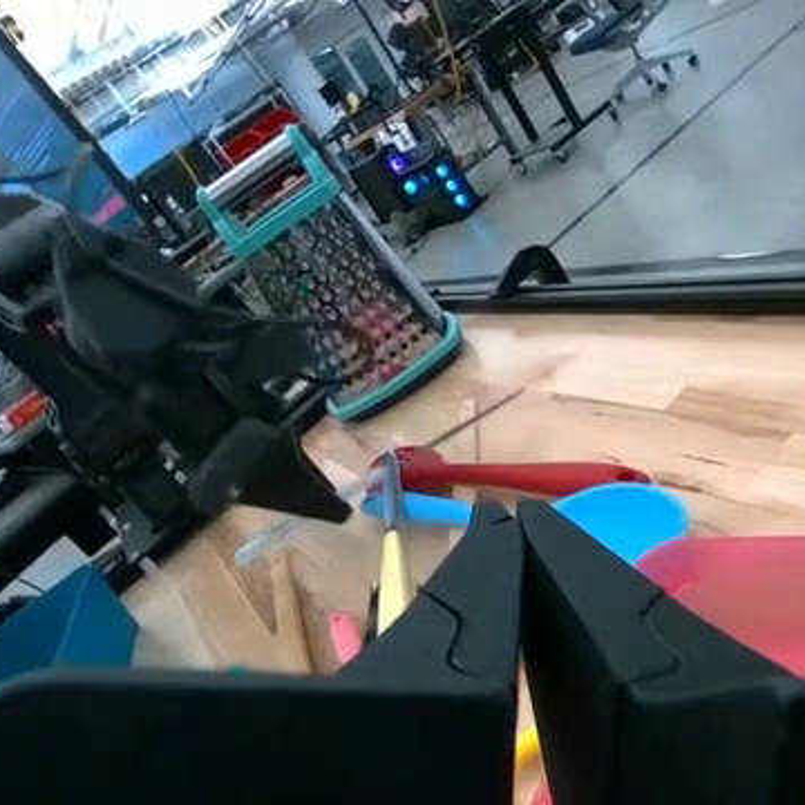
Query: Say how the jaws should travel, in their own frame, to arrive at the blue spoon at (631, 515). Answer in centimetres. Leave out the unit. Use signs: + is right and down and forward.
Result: [8.0, 12.2, 22.2]
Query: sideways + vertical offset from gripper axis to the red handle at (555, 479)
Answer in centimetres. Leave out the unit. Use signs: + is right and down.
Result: [5.1, 13.6]
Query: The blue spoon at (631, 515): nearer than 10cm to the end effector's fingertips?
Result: nope
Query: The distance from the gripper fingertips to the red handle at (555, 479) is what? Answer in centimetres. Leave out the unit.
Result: 32.3
